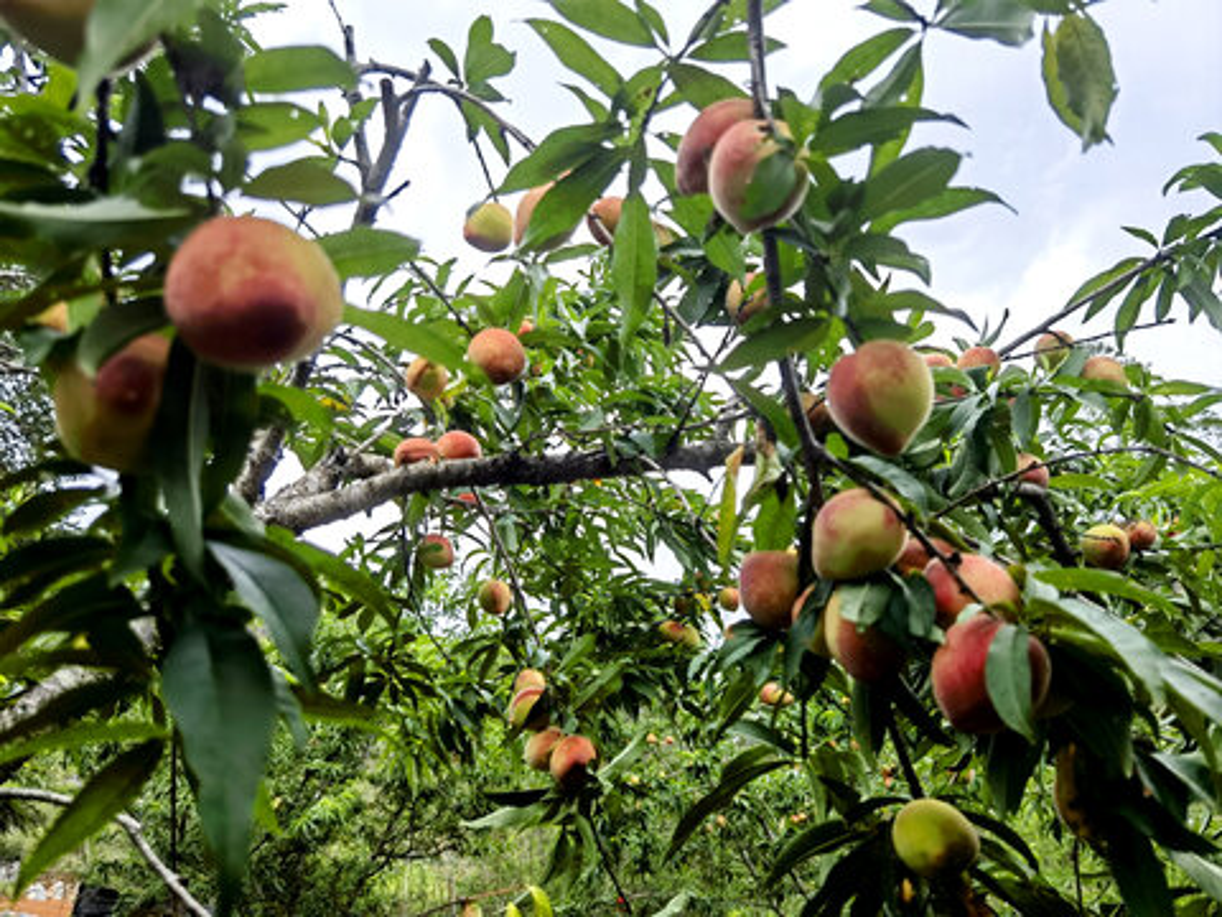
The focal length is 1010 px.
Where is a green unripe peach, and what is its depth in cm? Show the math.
Pixel: (935, 839)
Edges: (894, 821), (976, 857)
Size in the image = √((976 − 894)² + (857 − 821)²) = 90 px
Real size ≈ 5.7 cm
Depth = focal length × real size / size in the image = 1010 × 5.7 / 90 = 64.0 cm
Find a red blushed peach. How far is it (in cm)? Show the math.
Pixel: (250, 294)
Edges: (166, 278), (342, 309)
Size in the image = √((342 − 166)² + (309 − 278)²) = 179 px
Real size ≈ 6.5 cm
Depth = focal length × real size / size in the image = 1010 × 6.5 / 179 = 36.7 cm
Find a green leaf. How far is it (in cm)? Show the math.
Pixel: (92, 808)
Edges: (19, 882), (159, 742)
Size in the image = √((159 − 19)² + (882 − 742)²) = 198 px
Real size ≈ 8.3 cm
Depth = focal length × real size / size in the image = 1010 × 8.3 / 198 = 42.3 cm
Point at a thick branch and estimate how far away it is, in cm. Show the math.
Pixel: (472, 472)
Edges: (258, 513), (737, 447)
Size in the image = √((737 − 258)² + (513 − 447)²) = 484 px
Real size ≈ 51.3 cm
Depth = focal length × real size / size in the image = 1010 × 51.3 / 484 = 107.1 cm
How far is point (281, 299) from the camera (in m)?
0.38
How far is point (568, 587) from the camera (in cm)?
147.2
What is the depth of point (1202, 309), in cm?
99.1
